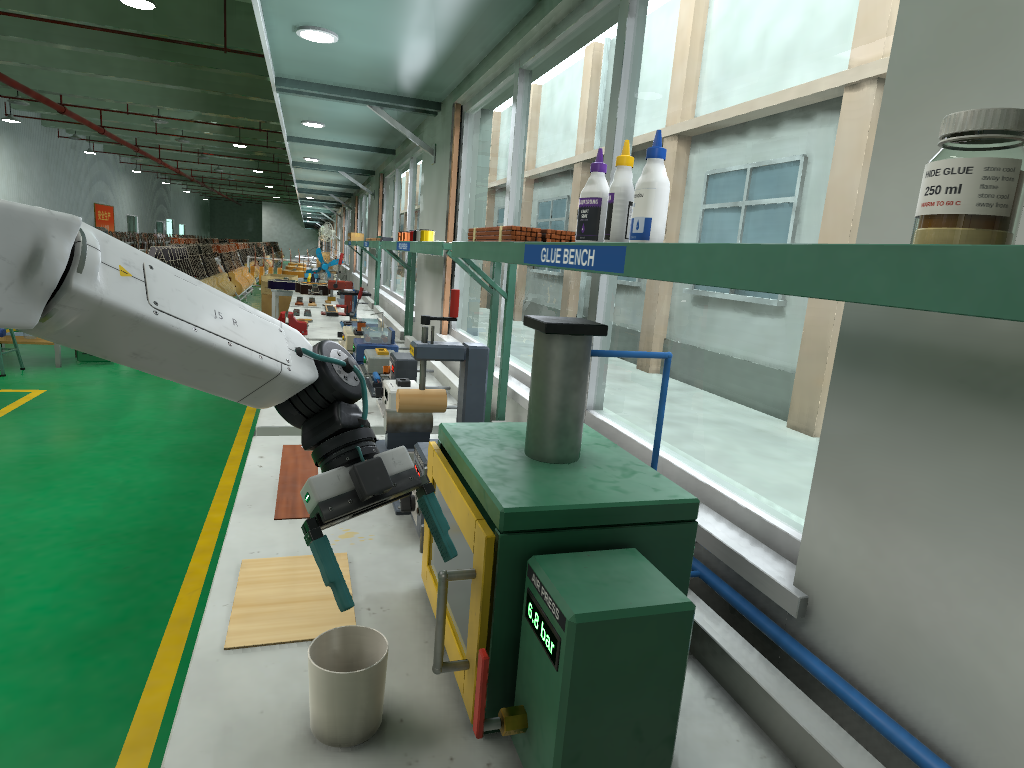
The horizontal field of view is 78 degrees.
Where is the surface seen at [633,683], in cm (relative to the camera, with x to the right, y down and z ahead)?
(12.1, 29.7, 62.3)

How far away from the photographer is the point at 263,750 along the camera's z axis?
70.6 centimetres

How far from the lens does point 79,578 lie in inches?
100.37

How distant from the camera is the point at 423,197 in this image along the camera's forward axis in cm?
369.0

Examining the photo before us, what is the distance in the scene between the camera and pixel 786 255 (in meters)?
0.56

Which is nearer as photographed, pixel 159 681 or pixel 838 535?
pixel 838 535

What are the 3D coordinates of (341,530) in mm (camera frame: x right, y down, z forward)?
(-342, 294, 1262)

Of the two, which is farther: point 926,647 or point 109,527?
point 109,527

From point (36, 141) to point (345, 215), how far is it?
10.85 m

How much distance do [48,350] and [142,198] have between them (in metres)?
24.52

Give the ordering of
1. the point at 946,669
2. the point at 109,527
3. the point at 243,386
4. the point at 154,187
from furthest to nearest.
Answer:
the point at 154,187 → the point at 109,527 → the point at 946,669 → the point at 243,386

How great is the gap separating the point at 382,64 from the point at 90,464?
114.85 inches

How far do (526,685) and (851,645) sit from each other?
409 millimetres

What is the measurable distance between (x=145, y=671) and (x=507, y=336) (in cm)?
160.5

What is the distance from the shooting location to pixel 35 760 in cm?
167.7

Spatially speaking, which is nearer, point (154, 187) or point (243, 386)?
point (243, 386)

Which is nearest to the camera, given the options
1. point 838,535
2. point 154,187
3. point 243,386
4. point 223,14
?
point 243,386

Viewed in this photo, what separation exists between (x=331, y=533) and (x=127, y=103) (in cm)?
1521.9

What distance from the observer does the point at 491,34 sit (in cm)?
217.2

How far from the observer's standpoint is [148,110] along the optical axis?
571.81 inches

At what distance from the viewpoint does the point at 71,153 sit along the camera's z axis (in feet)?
62.84

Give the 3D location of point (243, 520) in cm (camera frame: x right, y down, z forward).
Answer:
(-54.3, 27.6, 127.1)

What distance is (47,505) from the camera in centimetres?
317.7
